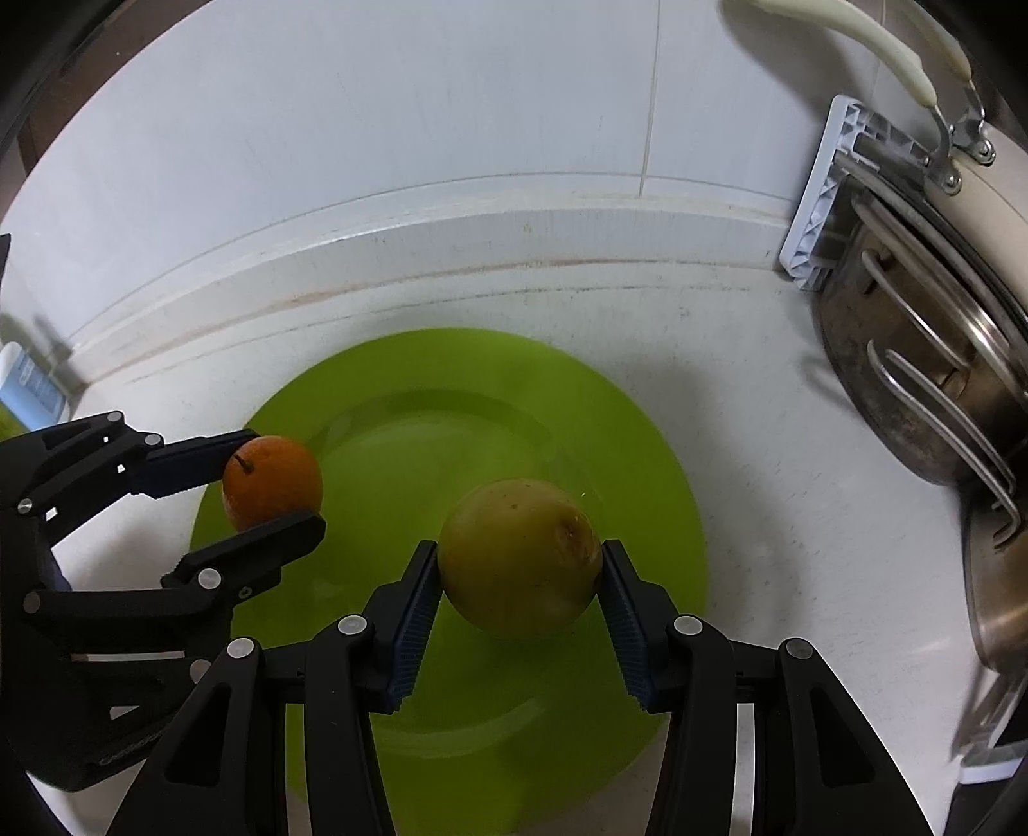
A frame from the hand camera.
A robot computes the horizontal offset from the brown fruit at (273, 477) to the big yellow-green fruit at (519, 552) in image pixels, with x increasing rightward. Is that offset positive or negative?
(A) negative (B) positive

(B)

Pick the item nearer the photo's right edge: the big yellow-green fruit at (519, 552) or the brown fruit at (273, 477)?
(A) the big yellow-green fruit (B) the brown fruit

(A)

